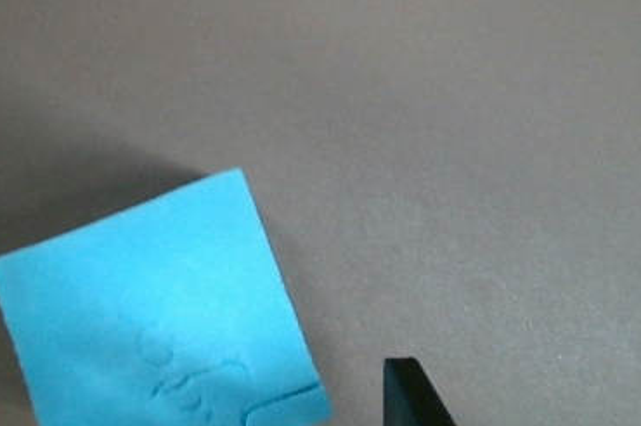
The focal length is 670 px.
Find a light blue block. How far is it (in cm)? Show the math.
Location: (153, 322)
Opposite edges: (30, 389), (285, 293)
Span in the image = sqrt((285 - 30)^2 + (389 - 293)^2) = 272 px
True span: about 6.0 cm
Distance from the camera = focal length * true span / span in the image = 670 * 6.0 / 272 = 14.8 cm
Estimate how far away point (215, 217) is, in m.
0.152
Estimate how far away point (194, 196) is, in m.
0.153
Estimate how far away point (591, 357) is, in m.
0.208
